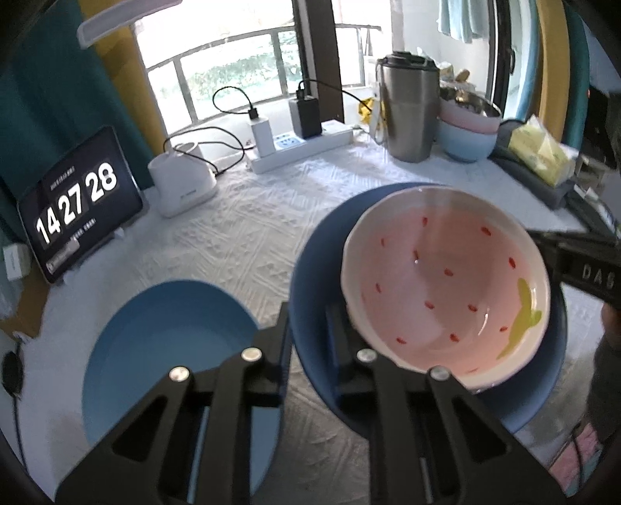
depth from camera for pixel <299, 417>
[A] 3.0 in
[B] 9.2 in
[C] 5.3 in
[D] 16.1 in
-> C
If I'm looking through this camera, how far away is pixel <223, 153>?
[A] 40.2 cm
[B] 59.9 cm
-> A
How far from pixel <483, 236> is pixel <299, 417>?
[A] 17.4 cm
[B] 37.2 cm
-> A
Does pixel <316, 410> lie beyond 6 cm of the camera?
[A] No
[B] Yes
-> B
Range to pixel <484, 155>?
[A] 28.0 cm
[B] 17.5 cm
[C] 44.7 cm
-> A
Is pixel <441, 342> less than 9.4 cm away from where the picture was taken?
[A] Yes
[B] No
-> B
